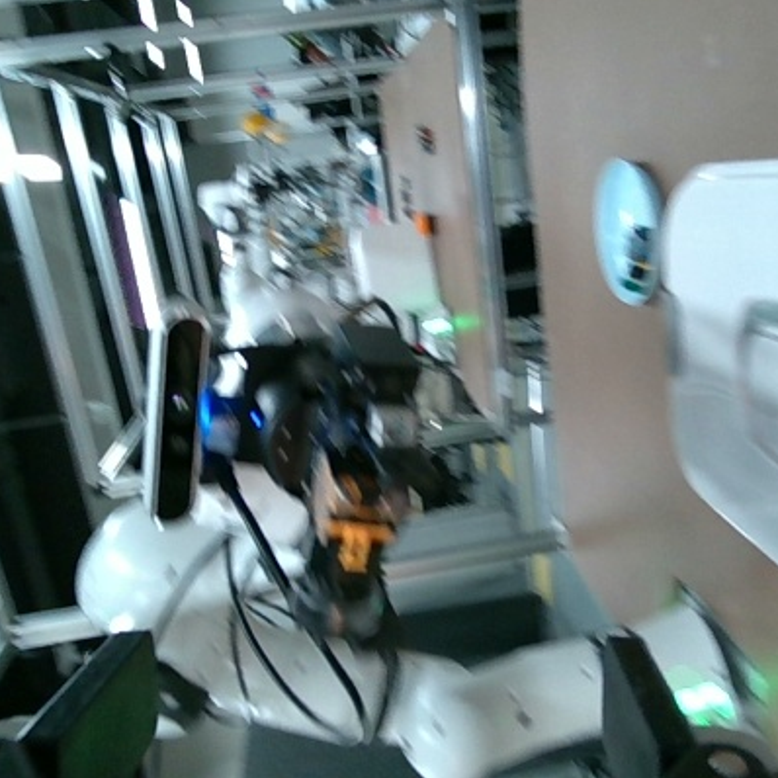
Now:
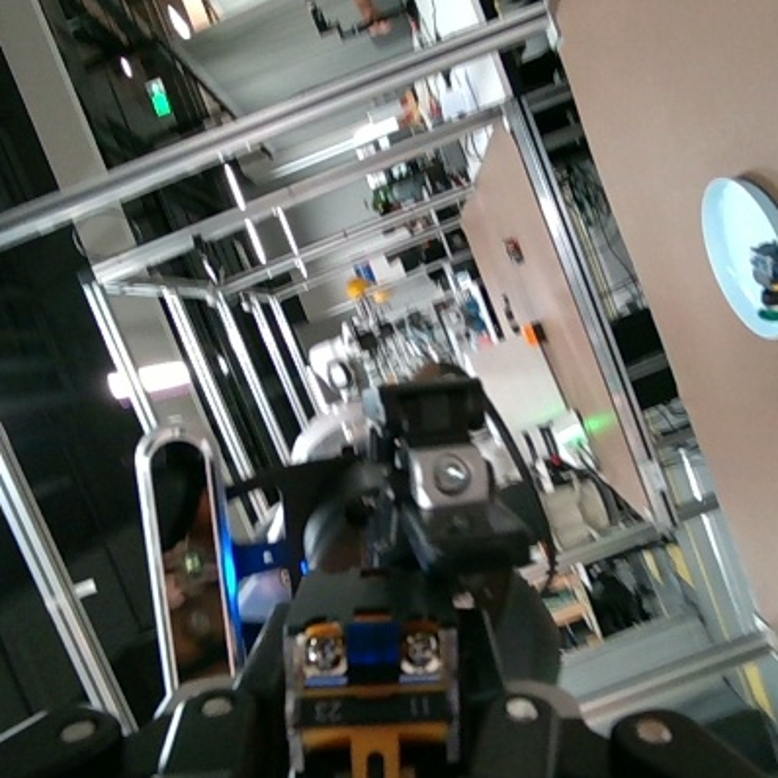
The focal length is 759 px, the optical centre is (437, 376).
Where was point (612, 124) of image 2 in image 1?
[548, 67]
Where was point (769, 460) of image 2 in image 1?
[599, 396]
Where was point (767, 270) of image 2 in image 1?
[638, 250]
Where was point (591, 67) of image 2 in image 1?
[543, 7]
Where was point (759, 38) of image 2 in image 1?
[683, 58]
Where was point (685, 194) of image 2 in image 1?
[592, 156]
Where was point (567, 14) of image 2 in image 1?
out of view
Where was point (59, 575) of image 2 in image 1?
out of view
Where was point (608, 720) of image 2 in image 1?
[416, 579]
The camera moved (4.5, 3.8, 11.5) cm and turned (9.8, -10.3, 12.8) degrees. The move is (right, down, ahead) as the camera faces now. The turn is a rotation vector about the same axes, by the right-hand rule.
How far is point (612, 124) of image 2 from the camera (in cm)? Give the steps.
Same point in image 1: (548, 67)
Lens distortion: small
With the camera's turn undone = (548, 67) rotated by (-9.8, 10.3, -12.8) degrees = (624, 170)
Parallax in y = 170 − 124 = 46 px
Pixels from centre = 170 − 376 = -206 px
Depth = (focal length × move down − pixels from centre × move ahead) ÷ parallax = (759 × 3.8 − (-206) × 11.5) ÷ 46 = (2884.2 − (-2369)) ÷ 46 = 5253.2 ÷ 46 = 114.2 cm
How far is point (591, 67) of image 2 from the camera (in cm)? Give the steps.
Same point in image 1: (543, 7)
Lens distortion: small
With the camera's turn undone = (543, 7) rotated by (-9.8, 10.3, -12.8) degrees = (605, 119)
Parallax in y = 119 − 67 = 52 px
Pixels from centre = 119 − 376 = -257 px
Depth = (focal length × move down − pixels from centre × move ahead) ÷ parallax = (759 × 3.8 − (-257) × 11.5) ÷ 52 = (2884.2 − (-2955.5)) ÷ 52 = 5839.7 ÷ 52 = 112.3 cm
